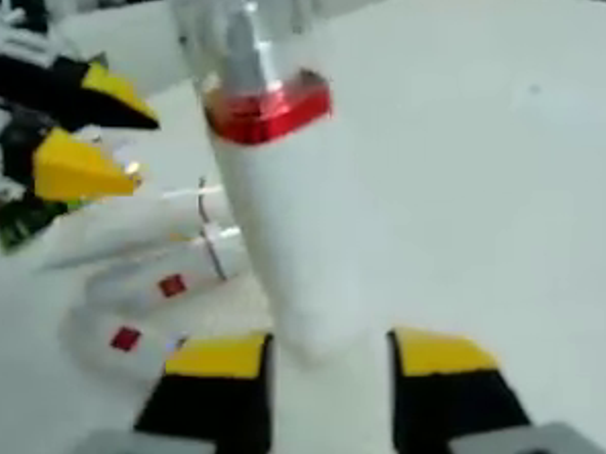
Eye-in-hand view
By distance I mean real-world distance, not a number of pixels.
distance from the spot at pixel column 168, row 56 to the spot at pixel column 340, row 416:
212 centimetres
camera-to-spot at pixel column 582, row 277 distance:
20 centimetres
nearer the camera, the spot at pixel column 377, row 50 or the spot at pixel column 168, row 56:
the spot at pixel column 377, row 50
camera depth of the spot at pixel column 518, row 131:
33 centimetres
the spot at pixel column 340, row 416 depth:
18 centimetres
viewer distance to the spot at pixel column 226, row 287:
26 centimetres
